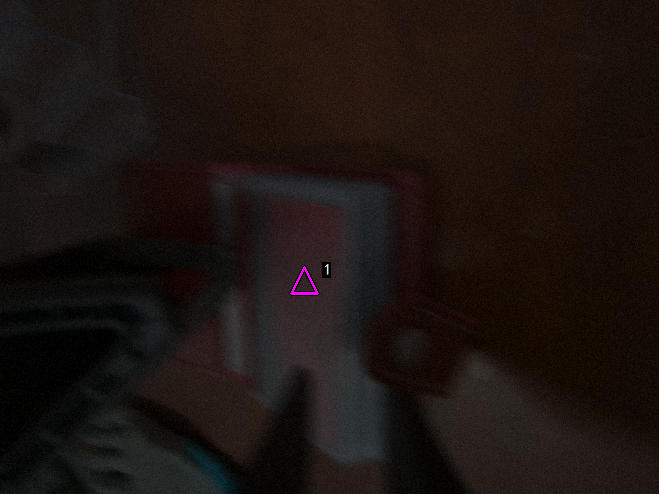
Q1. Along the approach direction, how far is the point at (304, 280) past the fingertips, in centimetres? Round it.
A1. 3 cm

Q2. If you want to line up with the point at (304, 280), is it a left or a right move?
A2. Left

